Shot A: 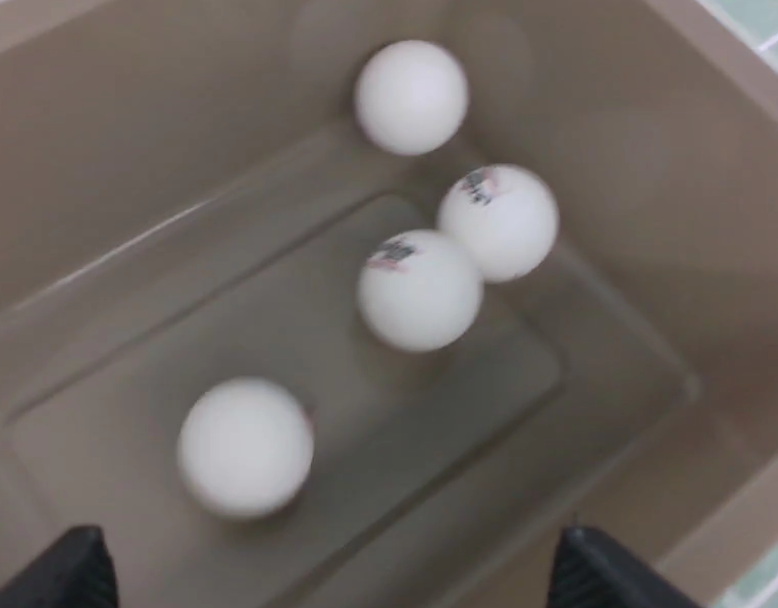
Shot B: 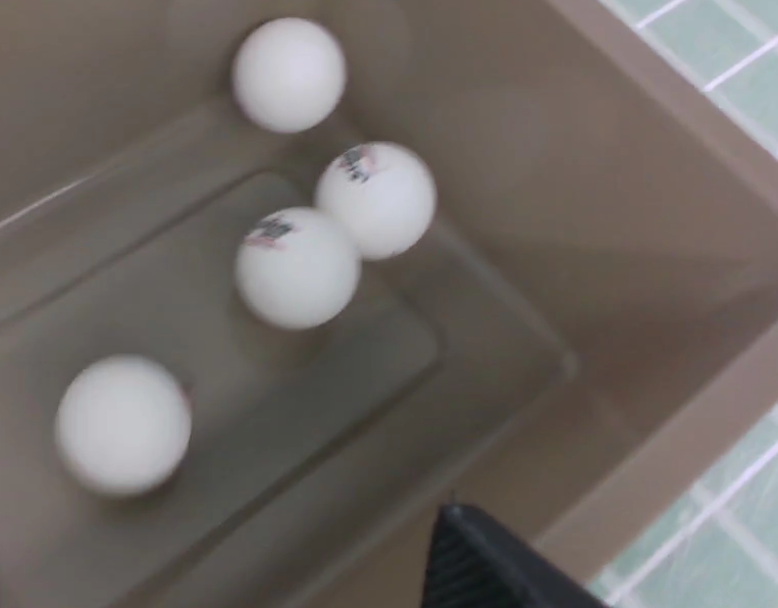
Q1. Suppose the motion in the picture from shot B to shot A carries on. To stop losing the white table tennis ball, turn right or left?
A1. Right.

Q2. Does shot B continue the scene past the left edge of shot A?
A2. No.

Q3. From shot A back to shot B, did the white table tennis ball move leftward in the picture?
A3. Yes.

